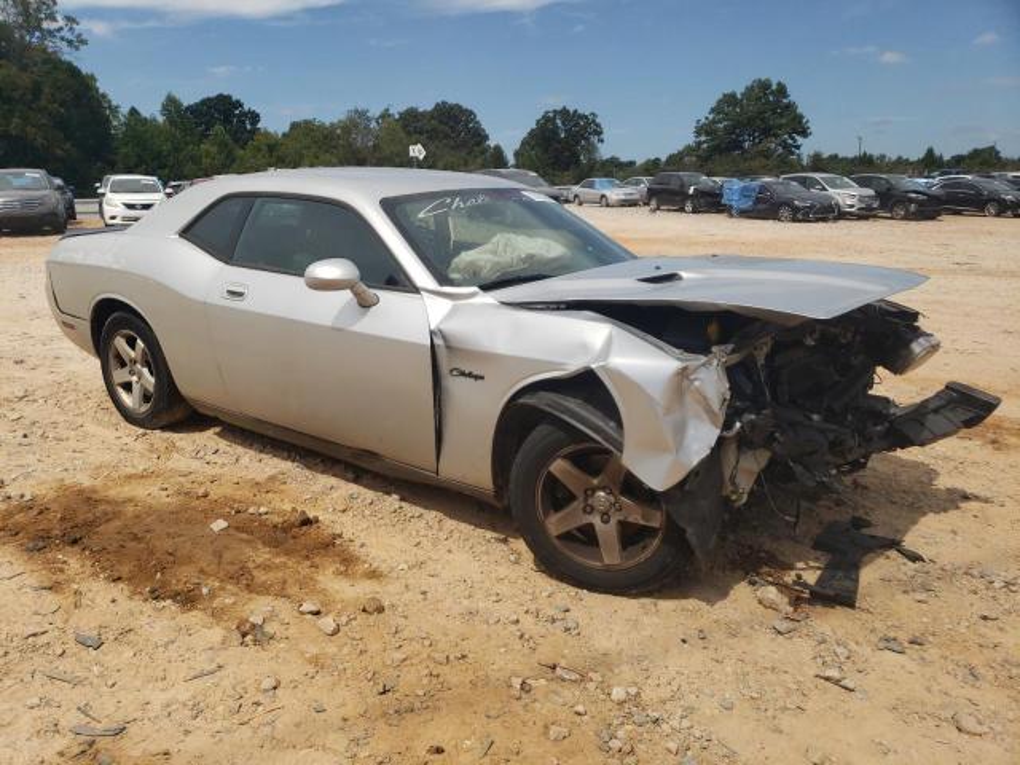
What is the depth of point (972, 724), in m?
2.646
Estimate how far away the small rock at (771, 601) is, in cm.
338.3
